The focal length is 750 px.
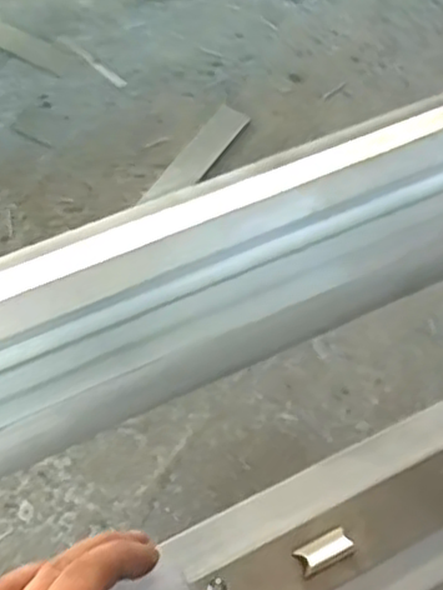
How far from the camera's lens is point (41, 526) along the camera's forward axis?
844 mm

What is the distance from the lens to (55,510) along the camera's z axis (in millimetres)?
852

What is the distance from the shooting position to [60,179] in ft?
3.515

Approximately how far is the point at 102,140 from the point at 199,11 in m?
0.340

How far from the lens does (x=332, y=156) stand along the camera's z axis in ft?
1.493

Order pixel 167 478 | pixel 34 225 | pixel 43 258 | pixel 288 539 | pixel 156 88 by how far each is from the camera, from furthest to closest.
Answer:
1. pixel 156 88
2. pixel 34 225
3. pixel 167 478
4. pixel 43 258
5. pixel 288 539

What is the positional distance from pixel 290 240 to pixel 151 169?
0.698 m

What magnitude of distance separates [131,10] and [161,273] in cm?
96.7

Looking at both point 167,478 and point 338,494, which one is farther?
point 167,478

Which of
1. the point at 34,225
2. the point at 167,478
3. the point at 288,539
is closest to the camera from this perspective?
the point at 288,539

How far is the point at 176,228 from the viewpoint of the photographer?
0.428 meters

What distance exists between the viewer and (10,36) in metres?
1.217

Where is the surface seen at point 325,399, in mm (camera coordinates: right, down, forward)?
(128, 129, 943)

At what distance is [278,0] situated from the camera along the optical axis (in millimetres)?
1284

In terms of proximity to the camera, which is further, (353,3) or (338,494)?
(353,3)

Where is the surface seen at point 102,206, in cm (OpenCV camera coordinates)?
(-16.4, -12.2, 103.4)

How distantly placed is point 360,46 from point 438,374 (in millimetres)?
564

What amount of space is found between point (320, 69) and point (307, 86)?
46 millimetres

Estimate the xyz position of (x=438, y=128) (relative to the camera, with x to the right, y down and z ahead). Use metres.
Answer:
(0.135, -0.104, 0.469)

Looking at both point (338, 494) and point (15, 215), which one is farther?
point (15, 215)

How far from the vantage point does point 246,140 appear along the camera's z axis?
1.120 m

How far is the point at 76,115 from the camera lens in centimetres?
113.4

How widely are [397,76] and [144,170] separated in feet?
1.429
